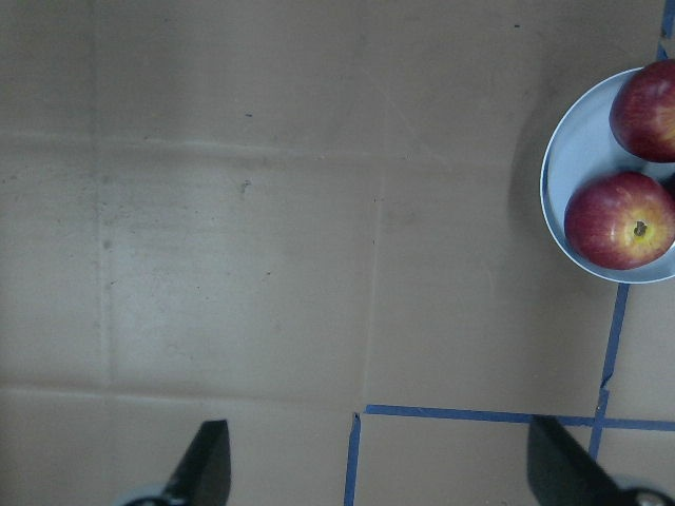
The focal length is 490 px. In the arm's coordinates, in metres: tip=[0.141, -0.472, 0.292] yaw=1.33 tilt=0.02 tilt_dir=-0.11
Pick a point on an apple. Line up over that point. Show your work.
Apple: pixel (619, 216)
Spot straight below the gripper: (354, 278)
Error right in the image ≈ 0.203 m
Error up in the image ≈ 0.056 m
Image right, in the arm's axes = (cos(yaw), sin(yaw)) = (cos(1.33), sin(1.33)) = (0.238, 0.971)
Image up, in the arm's axes = (-sin(yaw), cos(yaw)) = (-0.971, 0.238)
Move = error right * image right + error up * image up = 0.203 * (0.238, 0.971) + 0.056 * (-0.971, 0.238) = (-0.006, 0.210) m
Goal = tip + move = (0.141, -0.472) + (-0.006, 0.210) = (0.135, -0.262) m
Distance to move = sqrt((-0.006)^2 + 0.210^2) = 0.210 m
Lined up to begin with (within 0.02 m)? 0.210 >= 0.02, so no
